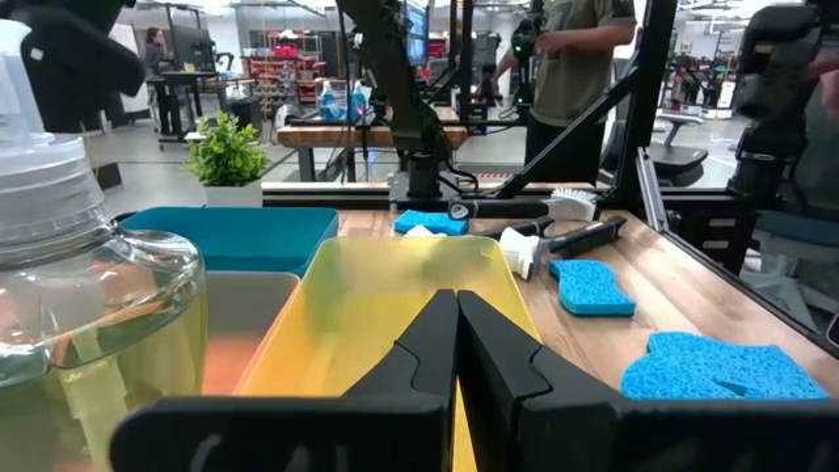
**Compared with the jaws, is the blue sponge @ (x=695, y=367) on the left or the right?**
right

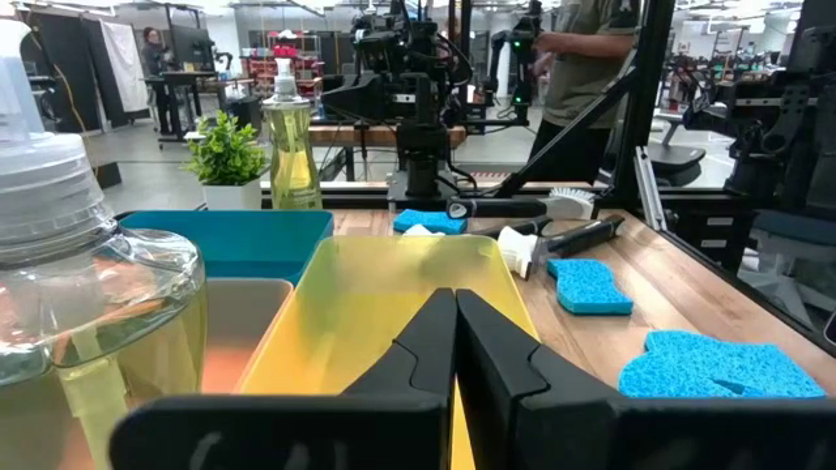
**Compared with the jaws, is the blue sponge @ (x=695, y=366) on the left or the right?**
right

